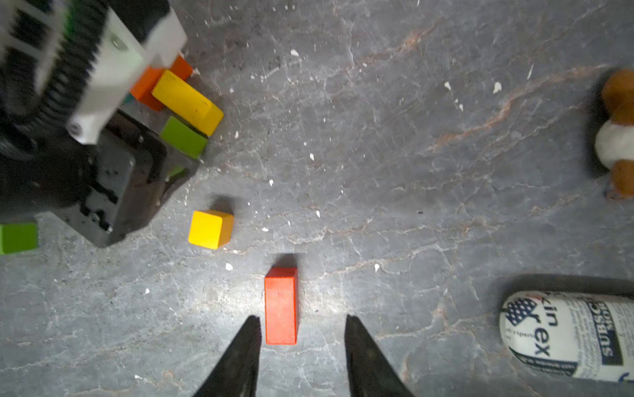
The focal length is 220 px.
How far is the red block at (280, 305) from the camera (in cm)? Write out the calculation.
Real size ≈ 3.1 cm
Opposite edges: (265, 306), (298, 305)
Size in the image = sqrt((298 - 265)^2 + (306 - 305)^2) = 33 px
Distance = focal length * real size / size in the image = 220 * 3.1 / 33 = 20.7 cm
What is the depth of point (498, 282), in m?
0.222
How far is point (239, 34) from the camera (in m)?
0.242
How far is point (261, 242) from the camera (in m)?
0.240
